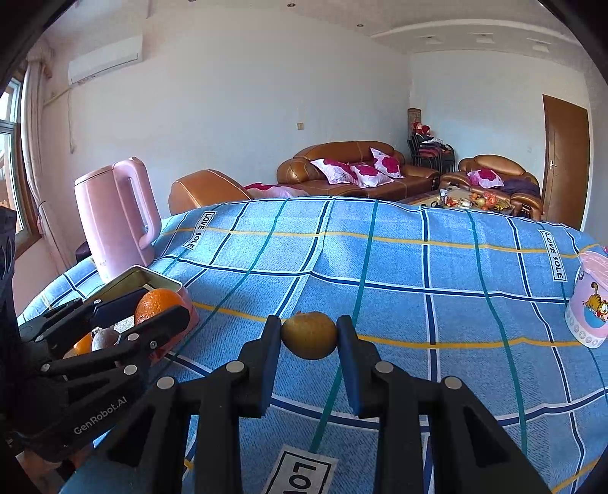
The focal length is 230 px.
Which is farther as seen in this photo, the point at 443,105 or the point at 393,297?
the point at 443,105

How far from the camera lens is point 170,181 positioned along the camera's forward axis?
74.01 inches

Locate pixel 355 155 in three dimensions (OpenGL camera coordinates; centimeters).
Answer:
(60.5, 131.4, -265.7)

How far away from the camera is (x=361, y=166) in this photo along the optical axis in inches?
95.83

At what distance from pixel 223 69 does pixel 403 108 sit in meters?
3.176

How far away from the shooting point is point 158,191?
184.1 cm

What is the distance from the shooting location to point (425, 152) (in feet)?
10.148

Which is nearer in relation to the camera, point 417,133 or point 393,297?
point 393,297

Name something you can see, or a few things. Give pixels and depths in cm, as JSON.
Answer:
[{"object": "brownish fruit", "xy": [309, 335], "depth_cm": 10.7}, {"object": "blue-checked counter", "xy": [437, 273], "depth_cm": 25.5}]

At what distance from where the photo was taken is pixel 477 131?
8.463 feet

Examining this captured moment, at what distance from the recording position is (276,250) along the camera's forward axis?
1.106 ft

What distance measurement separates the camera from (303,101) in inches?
91.92

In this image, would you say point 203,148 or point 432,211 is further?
point 203,148

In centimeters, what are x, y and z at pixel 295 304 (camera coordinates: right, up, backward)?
(-1.2, -4.5, -24.1)

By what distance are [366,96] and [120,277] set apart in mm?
3756

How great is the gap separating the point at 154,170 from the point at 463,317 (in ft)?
7.911

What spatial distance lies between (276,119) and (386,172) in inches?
57.15

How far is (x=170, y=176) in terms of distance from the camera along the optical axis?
1.862 m
